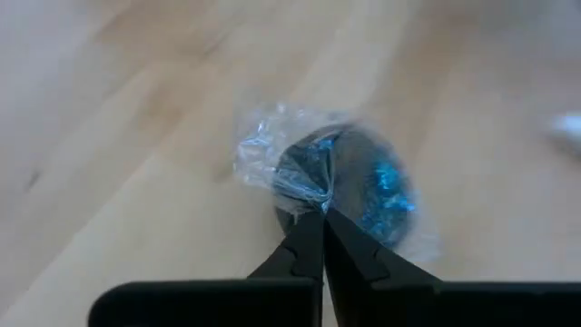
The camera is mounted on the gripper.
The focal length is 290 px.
the dark round disc at pixel 349,185 z distance from camera ... 5.9 inches.
depth at the point at 345,228 ... 3.5 inches.
the point at 374,268 camera range ... 2.5 inches.
camera range to the point at 240,47 ... 8.0 inches.
the point at 231,23-the point at 518,232 closer to camera ... The point at 518,232.
dist the dark round disc at pixel 349,185 to the point at 231,23 ... 5.9 inches.
the point at 404,168 depth estimate ... 7.0 inches.
